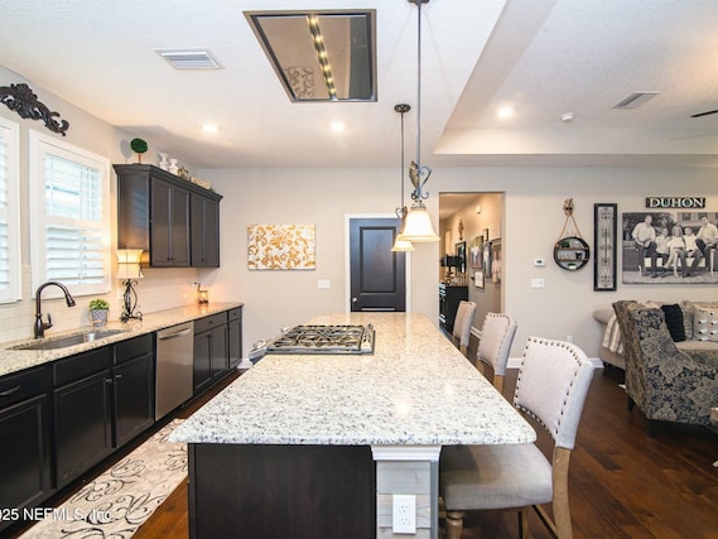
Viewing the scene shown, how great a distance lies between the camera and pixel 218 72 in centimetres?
245

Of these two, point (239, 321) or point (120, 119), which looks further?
point (239, 321)

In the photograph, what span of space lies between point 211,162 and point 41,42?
2417mm

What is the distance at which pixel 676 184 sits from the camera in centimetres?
455

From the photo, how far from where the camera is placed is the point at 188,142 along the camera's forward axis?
12.5 feet

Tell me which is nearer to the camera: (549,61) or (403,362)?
(403,362)

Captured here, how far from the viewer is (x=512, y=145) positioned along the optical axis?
406 cm

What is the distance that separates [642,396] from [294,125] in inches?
147

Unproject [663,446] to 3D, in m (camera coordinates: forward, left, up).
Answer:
(2.60, -2.30, -1.34)

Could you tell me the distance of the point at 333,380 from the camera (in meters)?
1.45

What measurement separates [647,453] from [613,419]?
59 cm

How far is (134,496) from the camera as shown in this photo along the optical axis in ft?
7.23

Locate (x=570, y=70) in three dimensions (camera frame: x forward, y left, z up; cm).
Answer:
(275, -168, 157)

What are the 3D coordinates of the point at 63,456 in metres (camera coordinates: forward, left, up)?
(2.17, 1.71, -1.08)

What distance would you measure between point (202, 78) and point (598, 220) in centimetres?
477

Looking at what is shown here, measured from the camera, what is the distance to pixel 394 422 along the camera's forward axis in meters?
1.05

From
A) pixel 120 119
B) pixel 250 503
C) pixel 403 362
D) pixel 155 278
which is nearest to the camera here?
pixel 250 503

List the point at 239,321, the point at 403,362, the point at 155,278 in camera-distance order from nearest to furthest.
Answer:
the point at 403,362 → the point at 155,278 → the point at 239,321

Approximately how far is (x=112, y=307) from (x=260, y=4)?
284 centimetres

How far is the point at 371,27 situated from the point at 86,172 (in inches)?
104

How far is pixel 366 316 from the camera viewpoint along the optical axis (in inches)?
131

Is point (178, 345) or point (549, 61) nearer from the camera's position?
point (549, 61)

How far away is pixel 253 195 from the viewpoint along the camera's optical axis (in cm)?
491
